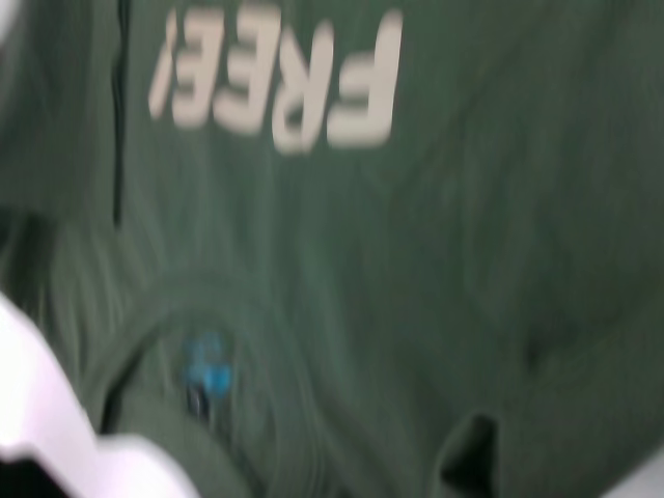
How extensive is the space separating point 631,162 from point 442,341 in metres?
0.091

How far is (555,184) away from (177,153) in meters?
0.217

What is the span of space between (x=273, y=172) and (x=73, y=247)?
0.607 ft

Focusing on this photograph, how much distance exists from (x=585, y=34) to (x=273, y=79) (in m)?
0.151

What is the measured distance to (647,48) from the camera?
0.662ft

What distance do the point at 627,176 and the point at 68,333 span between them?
13.70 inches

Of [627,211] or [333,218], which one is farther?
[333,218]

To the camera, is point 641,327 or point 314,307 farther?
point 314,307

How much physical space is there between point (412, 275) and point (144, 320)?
0.180m

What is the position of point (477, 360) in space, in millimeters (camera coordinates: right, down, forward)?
(51, 40, 232)

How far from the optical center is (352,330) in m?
0.268

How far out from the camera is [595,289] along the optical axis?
20.8 cm

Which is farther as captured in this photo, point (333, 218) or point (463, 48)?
point (333, 218)

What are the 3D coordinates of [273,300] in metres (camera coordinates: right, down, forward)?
(-0.031, 0.023, 0.298)

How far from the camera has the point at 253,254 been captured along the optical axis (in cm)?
30.9

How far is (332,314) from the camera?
274mm

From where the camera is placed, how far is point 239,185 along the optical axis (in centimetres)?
32.0

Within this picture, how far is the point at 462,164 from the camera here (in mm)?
241

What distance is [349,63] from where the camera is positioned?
281mm

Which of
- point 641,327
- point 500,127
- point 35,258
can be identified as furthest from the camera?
point 35,258

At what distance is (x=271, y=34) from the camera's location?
31.5cm

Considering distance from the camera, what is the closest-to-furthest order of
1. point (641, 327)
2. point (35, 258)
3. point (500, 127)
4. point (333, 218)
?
point (641, 327) < point (500, 127) < point (333, 218) < point (35, 258)

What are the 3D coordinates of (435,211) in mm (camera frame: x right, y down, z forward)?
(38, -16, 247)
